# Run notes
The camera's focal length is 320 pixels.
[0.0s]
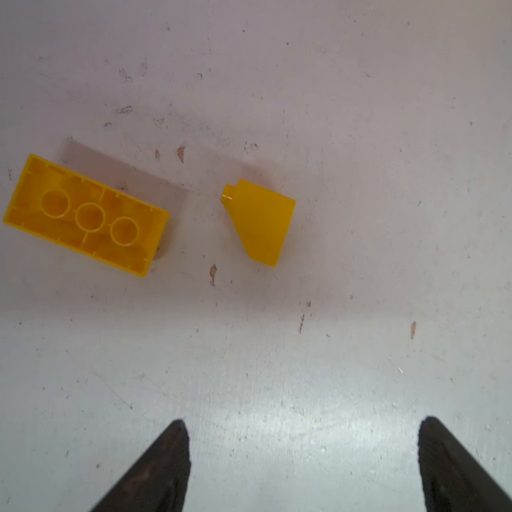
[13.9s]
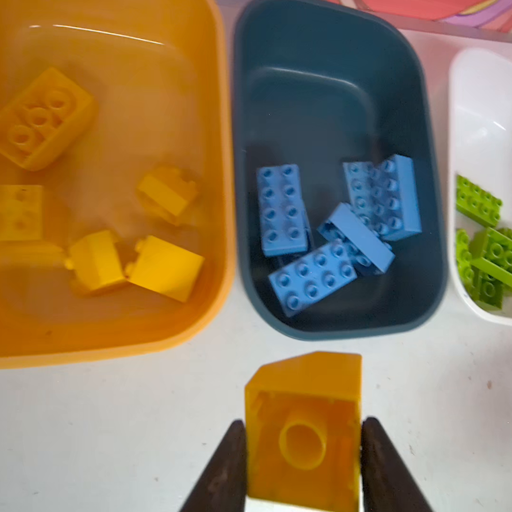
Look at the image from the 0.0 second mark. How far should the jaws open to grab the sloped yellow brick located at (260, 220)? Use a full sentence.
Side to side, the width of the sloped yellow brick located at (260, 220) is about 2.8 cm.
